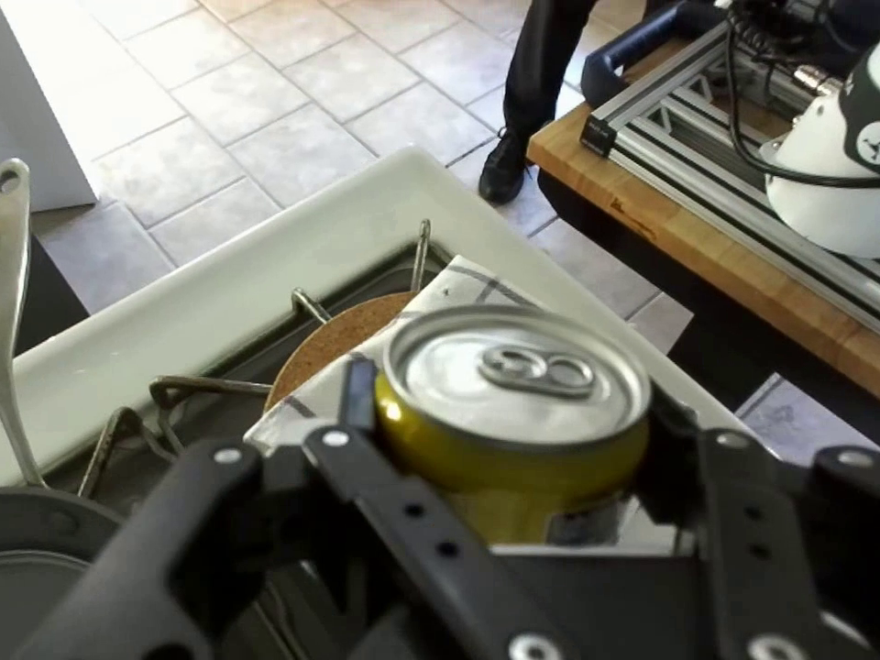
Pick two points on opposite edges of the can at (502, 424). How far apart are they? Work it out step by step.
True size ≈ 5.4 cm
Edge pixels: (379, 418), (647, 432)
Apparent size = sqrt((647 - 379)^2 + (432 - 418)^2) = 268 px
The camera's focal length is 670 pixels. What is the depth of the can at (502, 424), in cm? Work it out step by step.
Distance = focal length * true size / apparent size = 670 * 5.4 / 268 = 13.5 cm
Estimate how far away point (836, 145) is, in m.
0.590
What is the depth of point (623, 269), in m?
1.650
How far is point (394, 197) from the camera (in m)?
0.489
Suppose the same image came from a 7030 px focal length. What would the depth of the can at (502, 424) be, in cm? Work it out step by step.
Distance = focal length * true size / apparent size = 7030 * 5.4 / 268 = 141.6 cm
